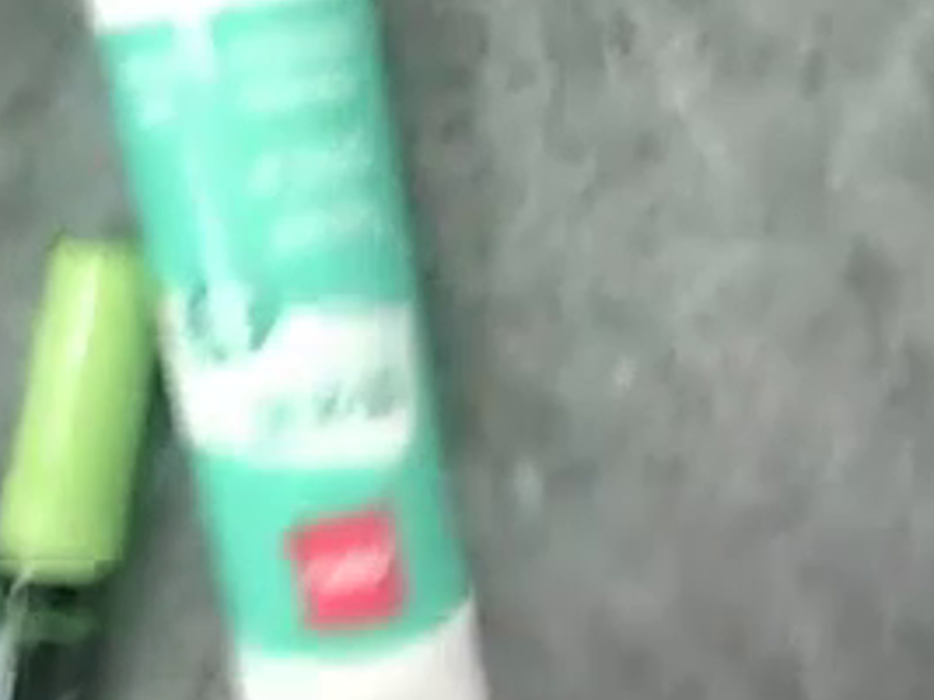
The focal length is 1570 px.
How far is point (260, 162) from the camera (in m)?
0.112
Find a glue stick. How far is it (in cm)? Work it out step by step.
Location: (274, 390)
Opposite edges: (168, 383), (422, 333)
Size in pixels = sqrt((422 - 168)^2 + (383 - 333)^2) = 259 px
Physical size ≈ 2.0 cm
Depth = focal length * physical size / size in pixels = 1570 * 2.0 / 259 = 12.1 cm
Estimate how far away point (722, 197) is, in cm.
13.4
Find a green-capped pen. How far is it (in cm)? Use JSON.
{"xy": [64, 421], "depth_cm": 12.5}
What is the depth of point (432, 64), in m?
0.128
